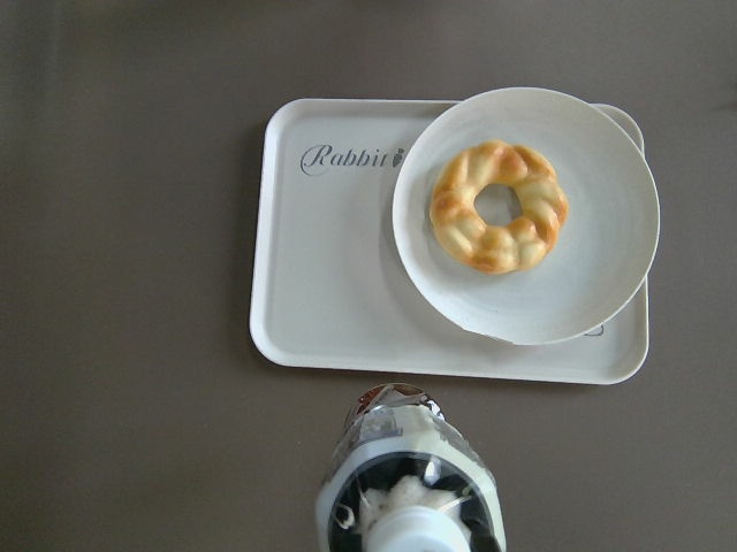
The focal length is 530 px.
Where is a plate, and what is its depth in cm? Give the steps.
Pixel: (587, 278)
Endpoints: (397, 180), (655, 249)
Size in pixels = sqrt((655 - 397)**2 + (249 - 180)**2) = 267 px
True size ~ 20.1 cm
Depth = focal length * true size / size in pixels = 530 * 20.1 / 267 = 39.9 cm
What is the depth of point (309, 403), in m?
0.424
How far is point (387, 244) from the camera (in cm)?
43.7
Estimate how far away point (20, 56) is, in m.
0.489
